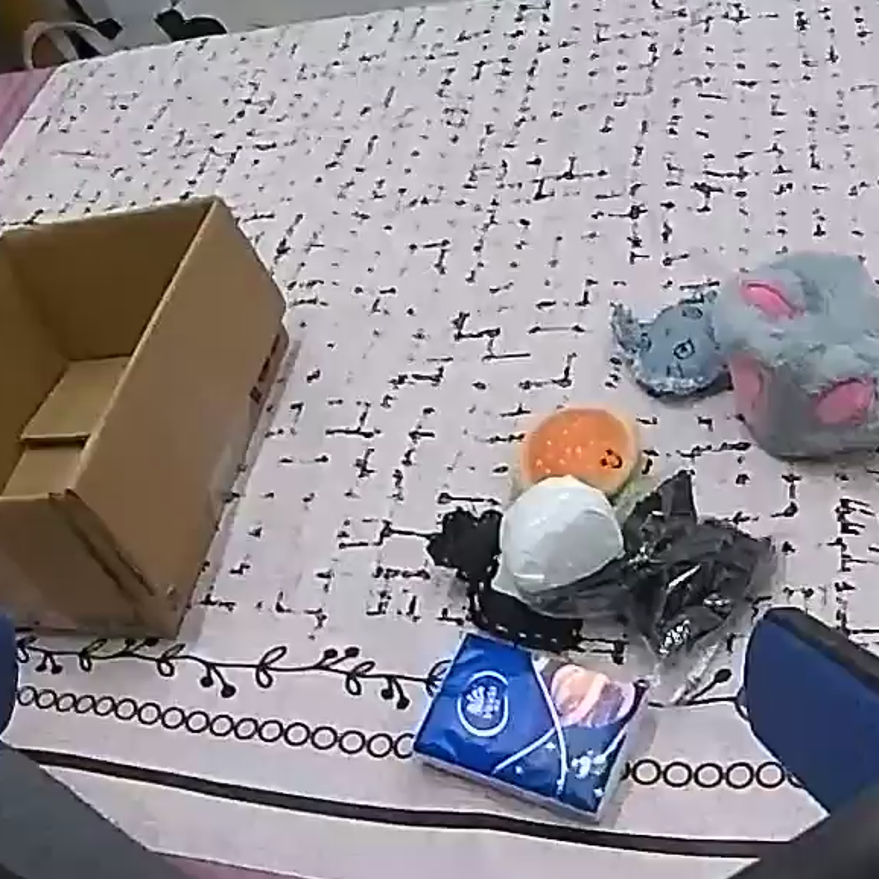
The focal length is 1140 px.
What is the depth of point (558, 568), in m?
0.407
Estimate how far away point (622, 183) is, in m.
0.656
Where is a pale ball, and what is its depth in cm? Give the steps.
Position in the image: (561, 536)
Endpoints: (499, 553), (615, 513)
Size in the image = sqrt((615 - 499)^2 + (553 - 513)^2) = 123 px
Physical size: about 4.5 cm
Distance = focal length * physical size / size in the image = 1140 * 4.5 / 123 = 41.7 cm
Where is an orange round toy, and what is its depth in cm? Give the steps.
Position in the image: (581, 449)
Endpoints: (520, 447), (641, 451)
Size in the image = sqrt((641 - 520)^2 + (451 - 447)^2) = 121 px
Physical size: about 5.2 cm
Distance = focal length * physical size / size in the image = 1140 * 5.2 / 121 = 49.0 cm
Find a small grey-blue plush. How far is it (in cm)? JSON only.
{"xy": [672, 342], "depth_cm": 52.7}
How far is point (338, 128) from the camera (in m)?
0.816
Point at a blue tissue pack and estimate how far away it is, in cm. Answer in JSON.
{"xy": [536, 723], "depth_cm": 38.7}
